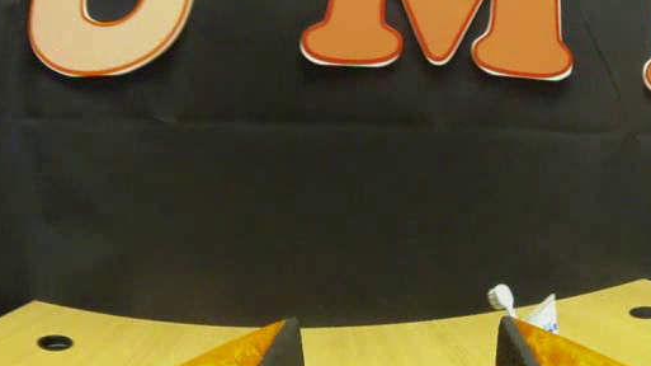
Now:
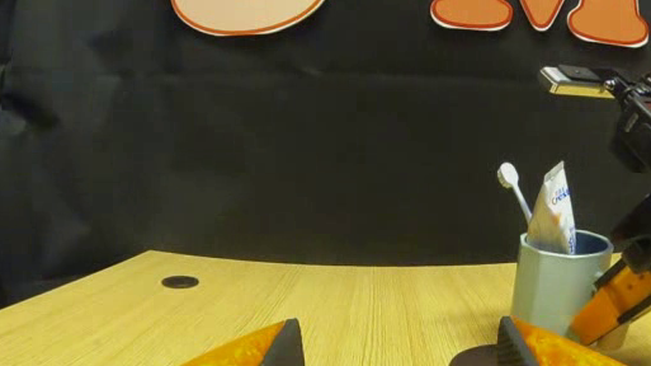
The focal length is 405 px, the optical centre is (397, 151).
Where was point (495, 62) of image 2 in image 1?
[381, 105]
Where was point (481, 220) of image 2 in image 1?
[363, 284]
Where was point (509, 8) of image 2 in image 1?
[398, 37]
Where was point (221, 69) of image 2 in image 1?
[79, 113]
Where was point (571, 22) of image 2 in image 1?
[477, 52]
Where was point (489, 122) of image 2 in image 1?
[373, 175]
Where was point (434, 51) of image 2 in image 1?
[308, 93]
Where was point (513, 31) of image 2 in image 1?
[403, 66]
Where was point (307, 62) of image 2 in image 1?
[164, 108]
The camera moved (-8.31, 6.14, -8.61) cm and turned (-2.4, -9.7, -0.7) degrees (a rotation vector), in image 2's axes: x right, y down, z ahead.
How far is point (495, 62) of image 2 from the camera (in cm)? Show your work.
In image 1: (381, 105)
Lens distortion: too large to triangulate
Depth by eye ≈ 57.9 cm
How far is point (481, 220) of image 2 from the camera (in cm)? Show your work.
In image 1: (363, 284)
Lens distortion: too large to triangulate
Depth by eye ≈ 63.2 cm
